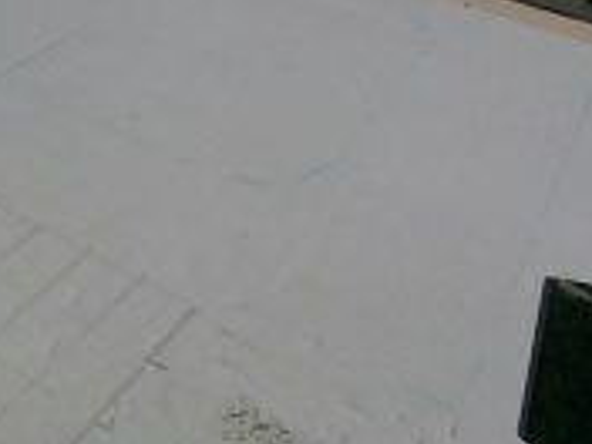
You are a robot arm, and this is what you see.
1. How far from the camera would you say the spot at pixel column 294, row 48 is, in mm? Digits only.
339
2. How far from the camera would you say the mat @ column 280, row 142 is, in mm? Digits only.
281
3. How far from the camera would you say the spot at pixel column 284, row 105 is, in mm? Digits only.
301
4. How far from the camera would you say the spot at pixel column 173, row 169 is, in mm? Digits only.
257
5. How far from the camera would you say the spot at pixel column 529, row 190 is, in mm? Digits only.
283
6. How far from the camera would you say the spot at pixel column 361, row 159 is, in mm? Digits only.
281
